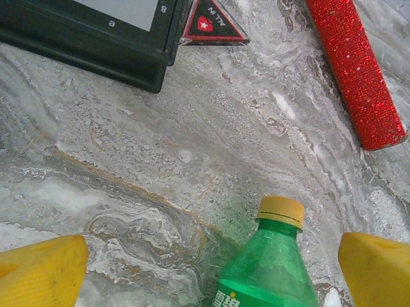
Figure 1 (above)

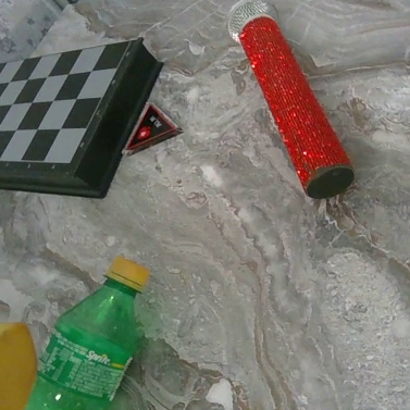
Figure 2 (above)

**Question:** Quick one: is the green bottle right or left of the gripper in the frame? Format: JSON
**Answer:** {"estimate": "left"}

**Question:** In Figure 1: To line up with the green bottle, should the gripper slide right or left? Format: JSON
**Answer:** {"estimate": "right"}

